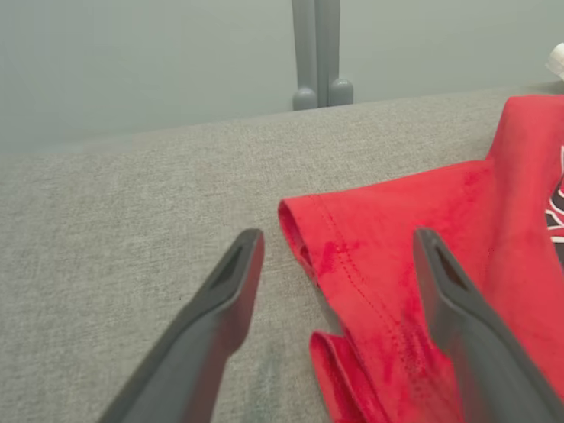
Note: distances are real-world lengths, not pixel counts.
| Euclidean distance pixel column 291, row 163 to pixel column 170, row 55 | 0.389 meters |
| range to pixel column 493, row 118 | 0.261 meters |
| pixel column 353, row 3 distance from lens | 0.533 meters |
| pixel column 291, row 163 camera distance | 0.232 meters |
